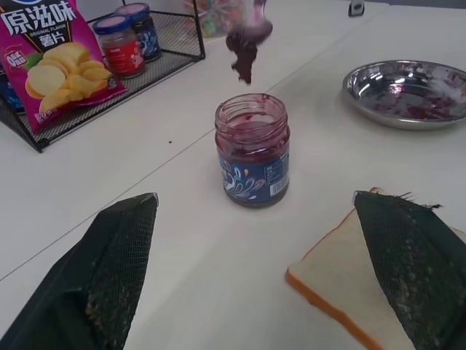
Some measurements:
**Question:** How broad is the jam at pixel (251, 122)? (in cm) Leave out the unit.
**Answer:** 5.5

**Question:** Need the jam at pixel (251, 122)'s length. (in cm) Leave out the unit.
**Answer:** 9.2

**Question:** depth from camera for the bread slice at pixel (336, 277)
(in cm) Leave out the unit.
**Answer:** 19.4

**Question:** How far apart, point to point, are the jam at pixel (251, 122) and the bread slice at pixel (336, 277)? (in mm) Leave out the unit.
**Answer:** 126

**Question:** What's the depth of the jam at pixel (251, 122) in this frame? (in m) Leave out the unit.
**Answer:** 0.222

